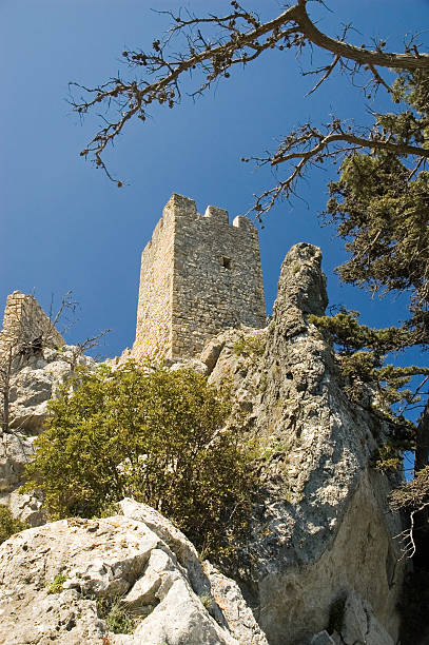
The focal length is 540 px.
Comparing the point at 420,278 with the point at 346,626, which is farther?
the point at 420,278

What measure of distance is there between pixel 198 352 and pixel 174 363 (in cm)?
134

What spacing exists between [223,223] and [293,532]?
50.4ft

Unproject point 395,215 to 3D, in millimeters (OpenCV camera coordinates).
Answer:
(3038, -1793, 9062)

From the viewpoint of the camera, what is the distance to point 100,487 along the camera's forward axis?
25.5 feet

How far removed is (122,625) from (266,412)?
20.9 feet

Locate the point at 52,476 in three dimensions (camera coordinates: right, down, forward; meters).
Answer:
(-2.46, 2.34, 8.18)

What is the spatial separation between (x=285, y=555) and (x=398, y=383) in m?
4.80

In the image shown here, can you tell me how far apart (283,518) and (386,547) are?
3259 millimetres

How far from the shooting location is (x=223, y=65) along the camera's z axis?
647 centimetres

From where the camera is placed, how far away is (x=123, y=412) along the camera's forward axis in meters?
8.28

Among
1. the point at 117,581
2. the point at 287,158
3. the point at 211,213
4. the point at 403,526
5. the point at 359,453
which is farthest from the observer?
the point at 211,213

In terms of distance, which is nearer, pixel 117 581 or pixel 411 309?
pixel 117 581

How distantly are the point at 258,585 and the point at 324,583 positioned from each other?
1.29m

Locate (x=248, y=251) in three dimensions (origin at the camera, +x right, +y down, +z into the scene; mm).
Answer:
(1338, -2823, 21453)

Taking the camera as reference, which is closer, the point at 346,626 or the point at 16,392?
the point at 346,626

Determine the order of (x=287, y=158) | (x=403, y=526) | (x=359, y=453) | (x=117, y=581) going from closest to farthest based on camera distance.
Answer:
(x=117, y=581)
(x=287, y=158)
(x=359, y=453)
(x=403, y=526)

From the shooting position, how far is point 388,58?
640 centimetres

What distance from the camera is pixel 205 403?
8.65 meters

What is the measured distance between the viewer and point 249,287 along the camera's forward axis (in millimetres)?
20531

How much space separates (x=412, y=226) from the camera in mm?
8781

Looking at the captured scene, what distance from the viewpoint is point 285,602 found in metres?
7.56

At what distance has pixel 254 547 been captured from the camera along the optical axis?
7.66 metres
